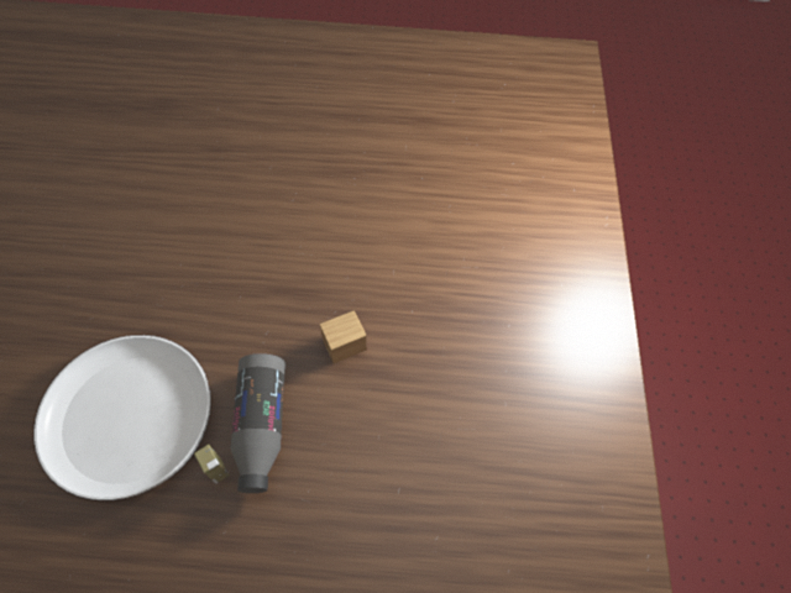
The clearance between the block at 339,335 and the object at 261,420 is 52 mm.
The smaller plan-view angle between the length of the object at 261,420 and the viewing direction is 5°.
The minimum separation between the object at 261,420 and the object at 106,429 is 29 mm.
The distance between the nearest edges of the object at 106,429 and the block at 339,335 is 138 mm.
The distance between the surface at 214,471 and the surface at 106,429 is 147 mm.
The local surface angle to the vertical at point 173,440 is 90°.
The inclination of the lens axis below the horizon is 60°.
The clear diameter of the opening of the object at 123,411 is 178 mm.
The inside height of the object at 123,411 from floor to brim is 19 mm.
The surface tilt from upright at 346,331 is 90°.
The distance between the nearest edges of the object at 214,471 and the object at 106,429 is 14 mm.
